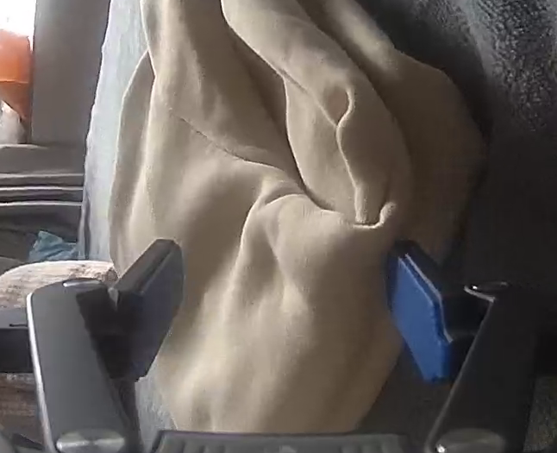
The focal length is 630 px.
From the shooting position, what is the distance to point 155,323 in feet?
0.36

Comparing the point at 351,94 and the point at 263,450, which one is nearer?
the point at 263,450

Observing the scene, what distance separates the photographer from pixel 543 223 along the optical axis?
0.13 metres

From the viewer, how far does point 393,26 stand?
181 millimetres

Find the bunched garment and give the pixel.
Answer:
(286, 135)

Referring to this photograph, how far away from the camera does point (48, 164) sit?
6.568 feet

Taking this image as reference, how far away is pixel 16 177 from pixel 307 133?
76.94 inches

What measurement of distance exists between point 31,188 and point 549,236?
196.7 cm

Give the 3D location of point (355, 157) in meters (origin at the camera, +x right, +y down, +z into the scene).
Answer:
(0.017, -0.015, 0.139)

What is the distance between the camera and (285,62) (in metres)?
0.16

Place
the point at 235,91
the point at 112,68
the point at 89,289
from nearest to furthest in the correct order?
the point at 89,289 → the point at 235,91 → the point at 112,68

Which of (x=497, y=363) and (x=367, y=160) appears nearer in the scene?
(x=497, y=363)

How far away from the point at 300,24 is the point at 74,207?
1824mm

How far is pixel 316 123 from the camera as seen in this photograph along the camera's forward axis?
6.13 inches

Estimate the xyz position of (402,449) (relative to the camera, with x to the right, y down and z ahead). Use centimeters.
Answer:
(1.2, 2.3, 6.2)

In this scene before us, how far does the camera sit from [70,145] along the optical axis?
204.4 cm

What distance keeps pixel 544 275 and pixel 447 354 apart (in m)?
0.05

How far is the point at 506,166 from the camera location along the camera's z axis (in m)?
0.14
